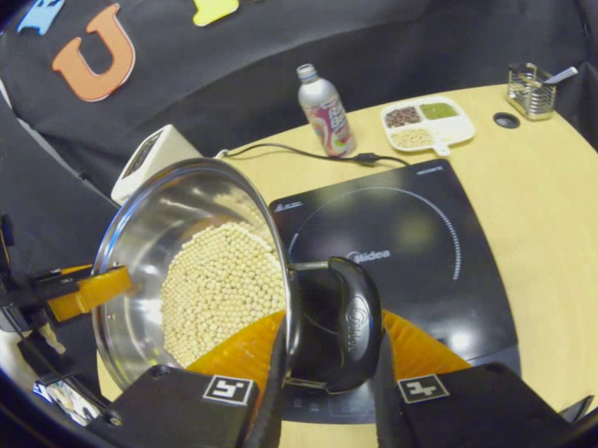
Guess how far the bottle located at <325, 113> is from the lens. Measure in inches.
It's 15.1 in away.
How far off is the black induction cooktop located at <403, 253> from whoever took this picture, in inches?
Around 10.3 in.
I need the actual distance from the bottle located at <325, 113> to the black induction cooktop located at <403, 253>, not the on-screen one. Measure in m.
I'd say 0.273 m.
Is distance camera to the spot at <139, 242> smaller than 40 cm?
Yep.
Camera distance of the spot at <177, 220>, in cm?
Approximately 26.5 cm.
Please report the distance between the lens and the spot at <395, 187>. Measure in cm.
That's 31.6 cm.
